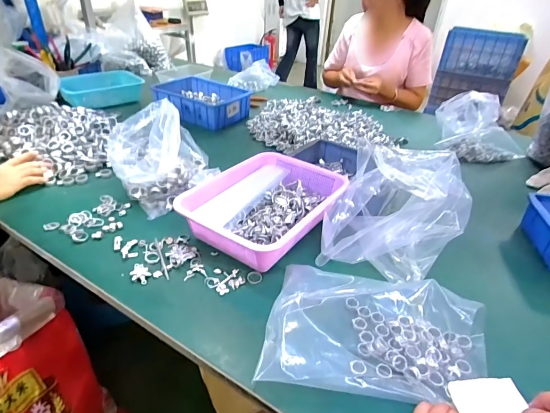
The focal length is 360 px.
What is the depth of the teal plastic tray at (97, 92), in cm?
126.9
